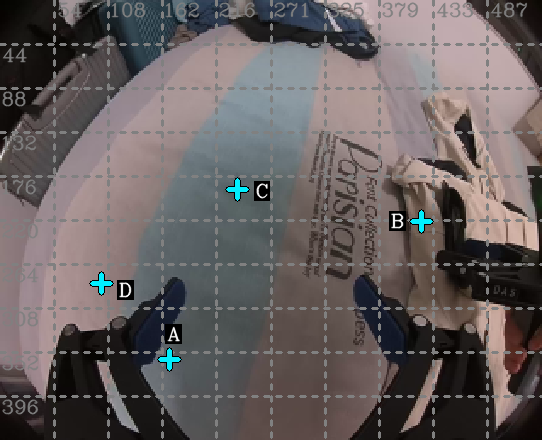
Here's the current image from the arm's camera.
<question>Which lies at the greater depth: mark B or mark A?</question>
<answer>Mark B</answer>
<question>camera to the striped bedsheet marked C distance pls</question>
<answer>0.227 m</answer>
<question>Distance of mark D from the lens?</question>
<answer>0.172 m</answer>
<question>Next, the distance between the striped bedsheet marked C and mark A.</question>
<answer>0.195 m</answer>
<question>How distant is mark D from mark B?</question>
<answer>0.370 m</answer>
